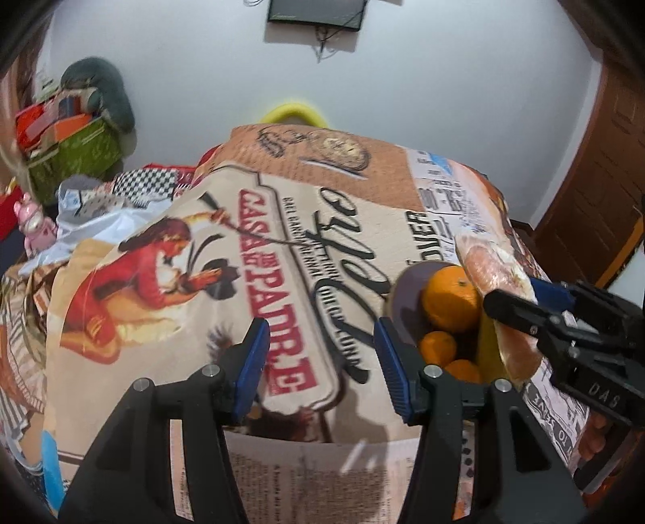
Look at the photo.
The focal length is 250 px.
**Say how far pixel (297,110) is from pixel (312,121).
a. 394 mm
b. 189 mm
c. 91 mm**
c

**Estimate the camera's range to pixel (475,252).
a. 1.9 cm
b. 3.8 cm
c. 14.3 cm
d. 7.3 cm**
c

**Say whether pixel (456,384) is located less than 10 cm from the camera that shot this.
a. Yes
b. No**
a

